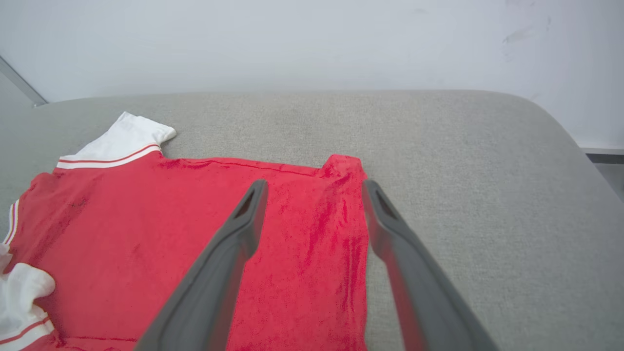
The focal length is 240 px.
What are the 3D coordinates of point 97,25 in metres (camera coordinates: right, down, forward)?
(-0.537, -0.371, 0.569)

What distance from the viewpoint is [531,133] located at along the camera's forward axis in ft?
1.043

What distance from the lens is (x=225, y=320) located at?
65mm

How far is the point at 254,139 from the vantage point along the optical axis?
341 mm

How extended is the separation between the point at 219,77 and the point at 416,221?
2.008 ft

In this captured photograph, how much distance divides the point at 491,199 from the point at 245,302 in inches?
10.52

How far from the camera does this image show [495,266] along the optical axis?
20.9cm

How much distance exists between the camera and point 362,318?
19.1 cm

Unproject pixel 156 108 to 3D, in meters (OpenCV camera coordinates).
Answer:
(-0.286, -0.120, 0.437)

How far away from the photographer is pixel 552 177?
10.52 inches

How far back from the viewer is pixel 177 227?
0.256m

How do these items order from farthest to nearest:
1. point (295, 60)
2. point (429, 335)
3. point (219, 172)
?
1. point (295, 60)
2. point (219, 172)
3. point (429, 335)

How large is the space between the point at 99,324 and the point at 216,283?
0.808 feet

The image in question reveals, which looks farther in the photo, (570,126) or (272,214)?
(570,126)

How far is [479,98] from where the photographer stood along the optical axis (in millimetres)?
382

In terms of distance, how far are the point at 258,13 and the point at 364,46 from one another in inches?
9.51

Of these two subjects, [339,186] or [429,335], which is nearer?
[429,335]

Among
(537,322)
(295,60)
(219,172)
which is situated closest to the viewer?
(537,322)

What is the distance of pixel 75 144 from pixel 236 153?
0.970 ft

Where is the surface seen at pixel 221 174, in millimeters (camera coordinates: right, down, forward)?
(-111, 2, 297)

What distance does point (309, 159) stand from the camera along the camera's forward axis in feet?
0.998

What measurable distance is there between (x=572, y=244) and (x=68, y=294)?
500mm

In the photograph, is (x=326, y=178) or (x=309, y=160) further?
(x=309, y=160)
